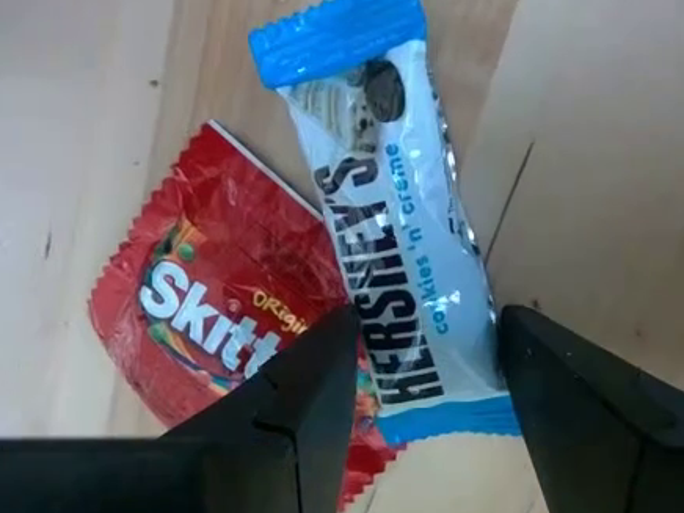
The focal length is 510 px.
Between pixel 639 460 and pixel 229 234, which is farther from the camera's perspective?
pixel 229 234

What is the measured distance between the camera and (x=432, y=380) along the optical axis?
0.328 ft

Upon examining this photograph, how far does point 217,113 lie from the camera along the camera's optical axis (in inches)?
4.62

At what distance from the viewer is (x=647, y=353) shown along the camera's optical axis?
0.094 m

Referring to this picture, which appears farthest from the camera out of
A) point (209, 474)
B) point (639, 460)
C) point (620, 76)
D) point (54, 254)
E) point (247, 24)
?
point (54, 254)

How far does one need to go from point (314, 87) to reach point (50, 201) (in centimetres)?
8.2

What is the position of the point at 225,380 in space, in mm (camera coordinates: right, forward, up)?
(-27, 122, -29)

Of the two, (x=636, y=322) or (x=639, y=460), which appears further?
(x=636, y=322)

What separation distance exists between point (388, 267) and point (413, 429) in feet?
0.117

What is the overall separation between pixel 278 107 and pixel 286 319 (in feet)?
0.151

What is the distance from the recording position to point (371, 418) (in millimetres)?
113

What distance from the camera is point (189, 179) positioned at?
0.394ft

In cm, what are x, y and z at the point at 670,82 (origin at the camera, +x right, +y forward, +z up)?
(5.9, 8.5, 3.1)

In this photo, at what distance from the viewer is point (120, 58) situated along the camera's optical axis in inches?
4.87

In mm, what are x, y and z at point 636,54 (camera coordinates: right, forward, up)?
(53, 86, 37)

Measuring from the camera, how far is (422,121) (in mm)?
91

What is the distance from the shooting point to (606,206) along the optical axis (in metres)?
0.092

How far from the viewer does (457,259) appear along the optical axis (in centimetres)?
9.4

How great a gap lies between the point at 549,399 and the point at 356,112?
60 mm

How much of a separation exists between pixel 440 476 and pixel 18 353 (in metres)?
0.120

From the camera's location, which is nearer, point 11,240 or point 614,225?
point 614,225

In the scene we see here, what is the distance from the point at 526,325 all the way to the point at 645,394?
0.029 metres

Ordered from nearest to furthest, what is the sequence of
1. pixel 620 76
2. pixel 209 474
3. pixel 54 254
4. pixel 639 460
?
pixel 209 474, pixel 639 460, pixel 620 76, pixel 54 254
